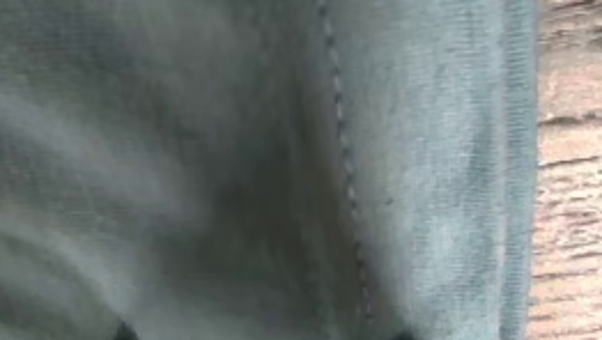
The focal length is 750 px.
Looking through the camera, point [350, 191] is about 3.3 inches away.
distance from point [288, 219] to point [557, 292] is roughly 1.4 inches
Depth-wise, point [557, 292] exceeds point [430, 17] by 0.9 inches.
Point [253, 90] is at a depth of 3.0 inches.
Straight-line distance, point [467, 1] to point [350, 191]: 1.0 inches.
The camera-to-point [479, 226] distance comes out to 3.5 inches.
